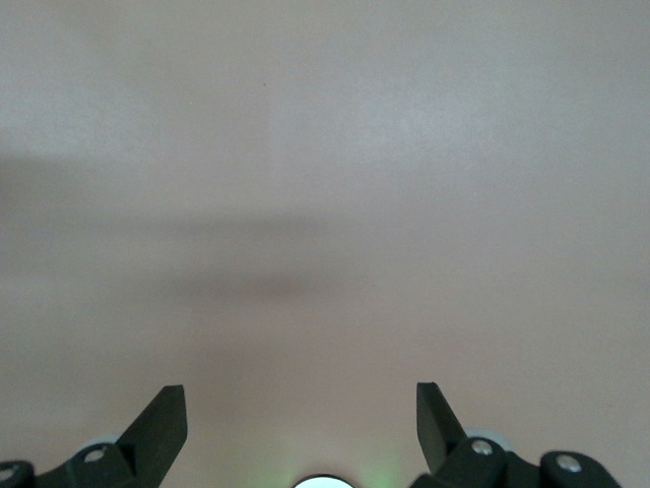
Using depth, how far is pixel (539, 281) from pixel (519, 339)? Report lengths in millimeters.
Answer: 101 millimeters
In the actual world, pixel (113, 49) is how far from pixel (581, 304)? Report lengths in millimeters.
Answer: 819 millimeters
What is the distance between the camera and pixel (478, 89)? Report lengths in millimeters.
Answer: 564 millimeters
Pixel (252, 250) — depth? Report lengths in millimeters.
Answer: 628 millimeters
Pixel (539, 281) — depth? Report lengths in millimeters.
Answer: 618 millimeters
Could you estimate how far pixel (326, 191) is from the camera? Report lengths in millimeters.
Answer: 607 millimeters
